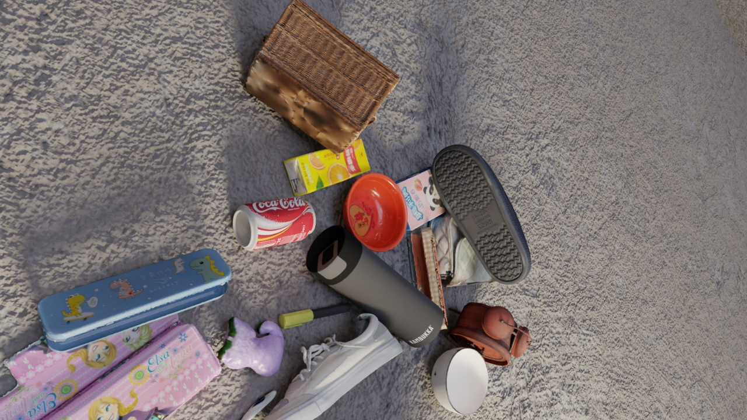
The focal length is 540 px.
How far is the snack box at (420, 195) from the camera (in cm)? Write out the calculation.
Edge pixels: (410, 176), (426, 222)
Real size ≈ 9.1 cm
Size in pixels = √((426 − 410)² + (222 − 176)²) = 49 px
Distance = focal length × real size ÷ size in pixels = 540 × 9.1 ÷ 49 = 100.3 cm
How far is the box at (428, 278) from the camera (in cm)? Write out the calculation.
Edge pixels: (424, 227), (441, 329)
Real size ≈ 18.6 cm
Size in pixels = √((441 − 424)² + (329 − 227)²) = 103 px
Distance = focal length × real size ÷ size in pixels = 540 × 18.6 ÷ 103 = 97.5 cm
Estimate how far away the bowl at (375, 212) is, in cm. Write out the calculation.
Edge pixels: (376, 172), (376, 251)
Real size ≈ 13.1 cm
Size in pixels = 251 − 172 = 79 px
Distance = focal length × real size ÷ size in pixels = 540 × 13.1 ÷ 79 = 89.5 cm
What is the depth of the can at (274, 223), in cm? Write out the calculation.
Edge pixels: (232, 228), (315, 213)
Real size ≈ 11.8 cm
Size in pixels = √((315 − 232)² + (228 − 213)²) = 84 px
Distance = focal length × real size ÷ size in pixels = 540 × 11.8 ÷ 84 = 75.9 cm
